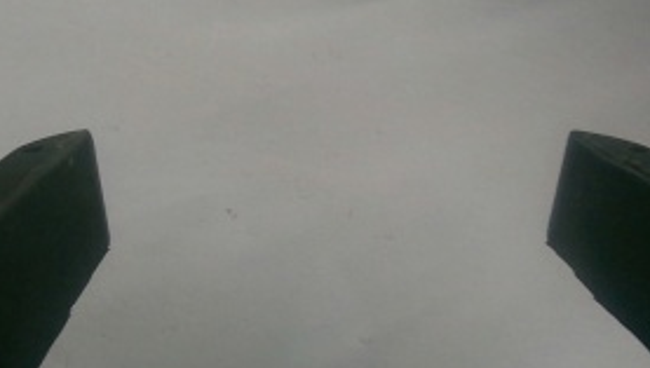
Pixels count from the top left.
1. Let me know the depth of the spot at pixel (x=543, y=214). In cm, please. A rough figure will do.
20
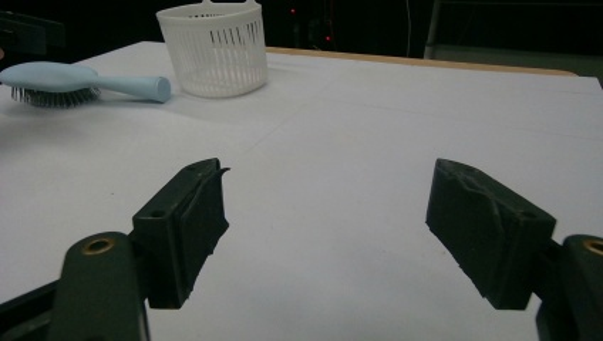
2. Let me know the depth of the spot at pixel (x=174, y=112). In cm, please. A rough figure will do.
36
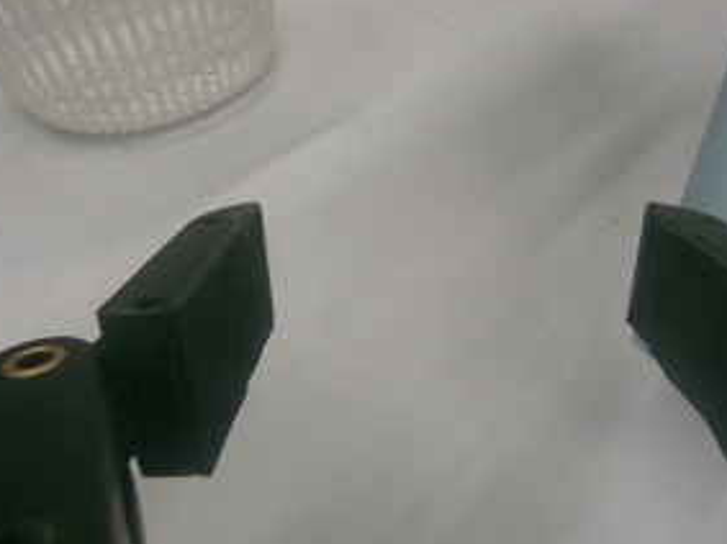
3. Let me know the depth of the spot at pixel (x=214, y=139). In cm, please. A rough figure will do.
26
